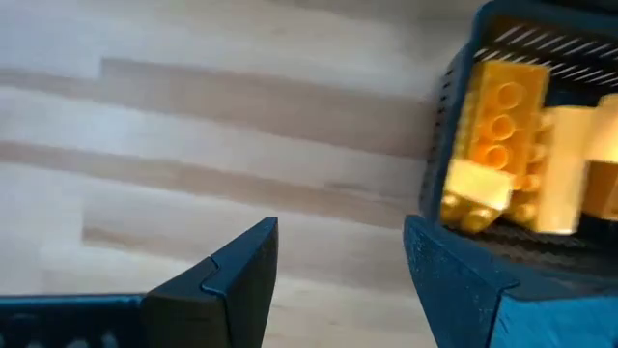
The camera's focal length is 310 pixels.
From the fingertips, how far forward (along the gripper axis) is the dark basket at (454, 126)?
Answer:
3.6 cm
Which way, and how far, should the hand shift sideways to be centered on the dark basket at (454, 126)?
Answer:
4.9 cm to the right
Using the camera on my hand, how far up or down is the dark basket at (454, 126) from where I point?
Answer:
2.9 cm up
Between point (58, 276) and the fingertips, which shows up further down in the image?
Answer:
point (58, 276)
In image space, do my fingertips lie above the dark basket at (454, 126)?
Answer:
no
